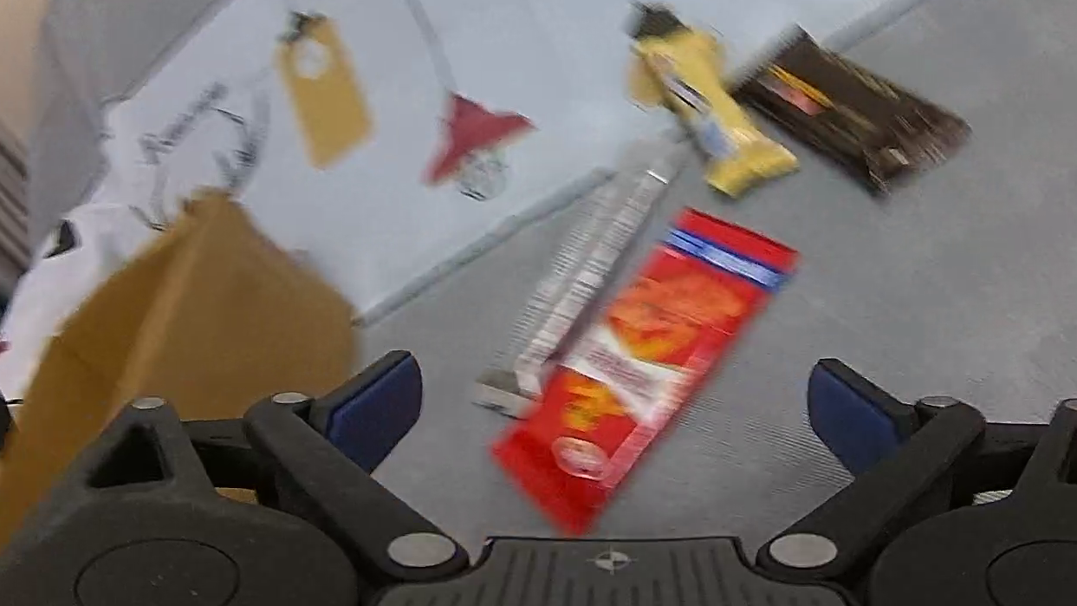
### Treating the image as a 2D array with row 0 at the bottom, is the red packet at 646,366 in a lower-numbered row than the silver stick pack at 590,270?
A: no
B: yes
B

### If a card slides sideways across the lens and the red packet at 646,366 is still visible after the dark brown bar at 859,114 is hidden, which side did the card come from, right or left?
A: right
B: left
A

### If a waterline drawn on the image rose steadily from its bottom edge, which of the yellow bar at 711,110 or the red packet at 646,366 would it reach first?
A: the red packet
B: the yellow bar
A

### Which way should I push the dark brown bar at 859,114 to get it closer to the red packet at 646,366: left or right, from the camera's view?
A: right
B: left
B

### Should someone behind the camera, looking the same way, grab the open cardboard box at 178,314 with their right or left hand to avoid reaching across their body?
A: right
B: left
B

